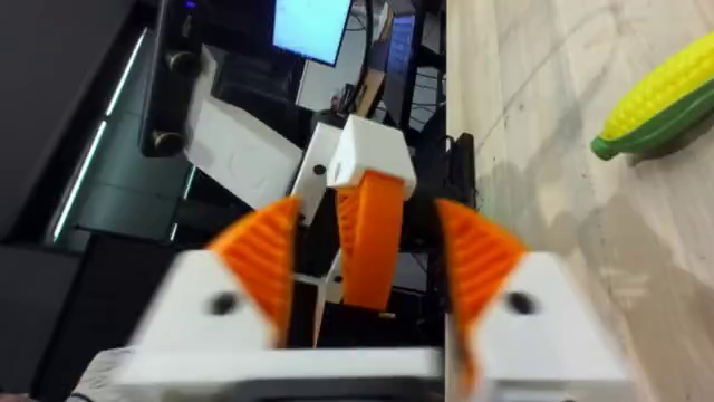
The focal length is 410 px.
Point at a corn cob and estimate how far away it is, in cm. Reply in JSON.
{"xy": [658, 102], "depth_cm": 20.4}
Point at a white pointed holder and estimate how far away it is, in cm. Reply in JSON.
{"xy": [368, 158], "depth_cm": 16.0}
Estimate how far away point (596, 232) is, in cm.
26.3
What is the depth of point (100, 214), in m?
3.736
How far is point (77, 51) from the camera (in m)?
2.281
